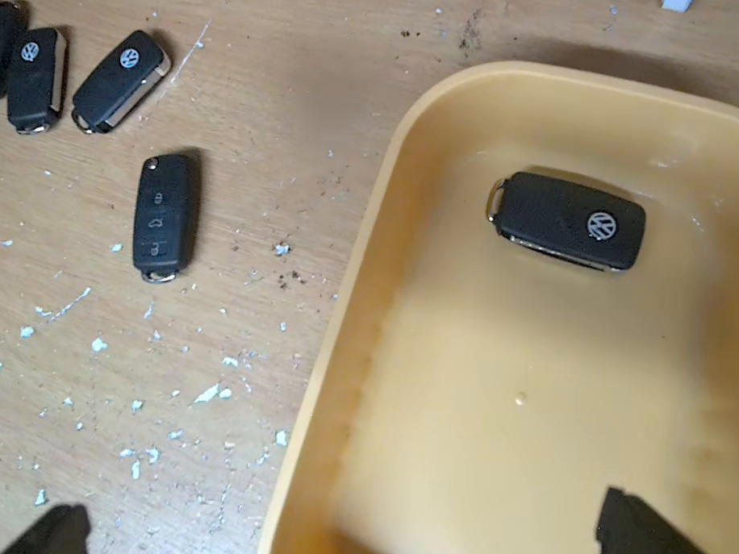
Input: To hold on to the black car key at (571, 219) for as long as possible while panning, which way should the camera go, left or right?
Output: right
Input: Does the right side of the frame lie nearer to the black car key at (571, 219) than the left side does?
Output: yes
